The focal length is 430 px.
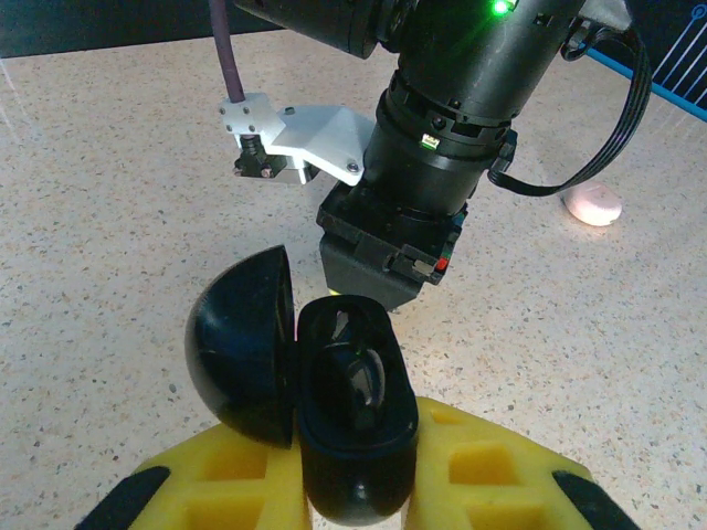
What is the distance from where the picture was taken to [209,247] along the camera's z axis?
30.3 centimetres

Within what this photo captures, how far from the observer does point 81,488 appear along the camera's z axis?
199 mm

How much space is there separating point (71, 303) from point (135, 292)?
36mm

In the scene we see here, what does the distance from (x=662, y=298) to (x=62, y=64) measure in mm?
588

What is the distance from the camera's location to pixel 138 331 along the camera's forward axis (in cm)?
25.4

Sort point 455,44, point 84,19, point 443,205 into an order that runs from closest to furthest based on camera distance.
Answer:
point 455,44
point 443,205
point 84,19

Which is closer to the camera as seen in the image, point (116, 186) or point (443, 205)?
point (443, 205)

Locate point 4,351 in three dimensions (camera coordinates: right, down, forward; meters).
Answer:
(-0.192, 0.048, 0.234)

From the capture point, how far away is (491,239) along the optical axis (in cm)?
35.3

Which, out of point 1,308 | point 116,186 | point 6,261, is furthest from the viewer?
point 116,186

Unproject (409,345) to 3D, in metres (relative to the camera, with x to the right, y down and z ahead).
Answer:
(0.036, 0.052, 0.276)

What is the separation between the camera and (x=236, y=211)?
0.330m

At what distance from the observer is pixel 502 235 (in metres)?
0.358

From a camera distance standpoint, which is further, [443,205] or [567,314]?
[567,314]

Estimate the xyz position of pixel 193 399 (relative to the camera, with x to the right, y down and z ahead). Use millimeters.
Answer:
(-87, 74, 234)

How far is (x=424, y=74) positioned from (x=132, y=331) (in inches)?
8.43

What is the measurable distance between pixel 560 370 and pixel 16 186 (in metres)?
0.407

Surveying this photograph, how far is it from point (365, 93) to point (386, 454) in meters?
0.471

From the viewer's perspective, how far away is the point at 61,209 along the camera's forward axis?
0.305 metres

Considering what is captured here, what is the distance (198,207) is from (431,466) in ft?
1.000

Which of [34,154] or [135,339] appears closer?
[135,339]

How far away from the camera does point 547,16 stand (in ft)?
0.459

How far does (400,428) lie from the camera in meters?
0.065
